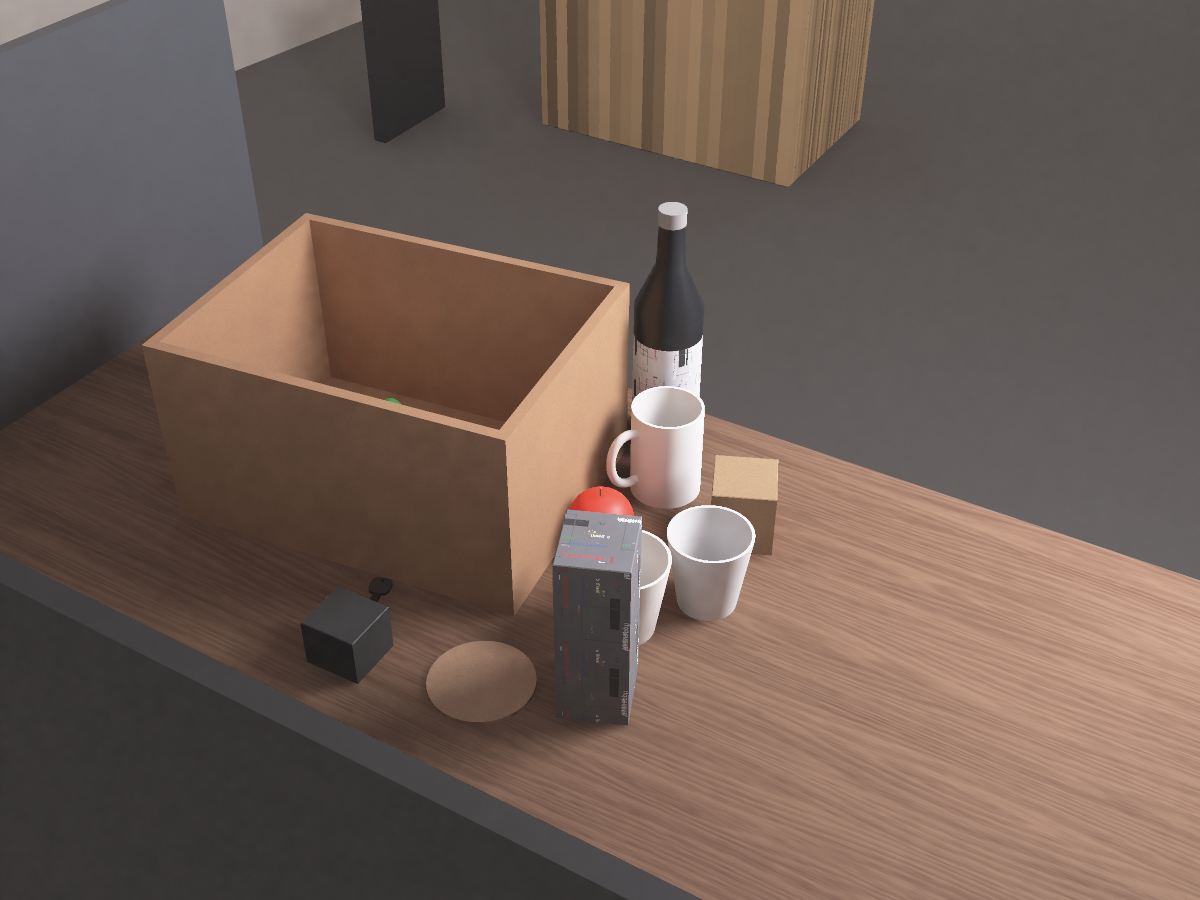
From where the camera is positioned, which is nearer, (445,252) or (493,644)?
(493,644)

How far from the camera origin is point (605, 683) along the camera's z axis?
4.134 feet

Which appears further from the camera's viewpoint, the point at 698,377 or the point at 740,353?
the point at 740,353

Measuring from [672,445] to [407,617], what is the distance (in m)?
0.329

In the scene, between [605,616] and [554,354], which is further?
[554,354]

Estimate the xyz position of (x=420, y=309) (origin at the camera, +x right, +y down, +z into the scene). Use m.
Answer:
(-0.206, -0.161, 1.610)

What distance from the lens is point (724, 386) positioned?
121.66 inches

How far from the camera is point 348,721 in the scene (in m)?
1.293

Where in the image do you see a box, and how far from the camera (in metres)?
(749, 494), 1.437 metres

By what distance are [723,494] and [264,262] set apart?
561mm

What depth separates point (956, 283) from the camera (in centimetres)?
344.2

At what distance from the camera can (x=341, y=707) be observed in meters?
1.307

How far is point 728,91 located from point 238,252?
7.092 feet

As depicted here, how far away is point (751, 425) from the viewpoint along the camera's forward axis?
2.976m

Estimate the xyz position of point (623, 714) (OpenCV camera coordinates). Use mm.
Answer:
(21, 241, 1281)

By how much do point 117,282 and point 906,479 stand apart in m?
1.657

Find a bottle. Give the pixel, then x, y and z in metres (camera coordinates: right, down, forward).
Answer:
(668, 313), at (0.072, -0.144, 1.488)

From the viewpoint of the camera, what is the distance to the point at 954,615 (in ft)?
4.612

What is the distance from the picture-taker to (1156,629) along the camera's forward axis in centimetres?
139.1
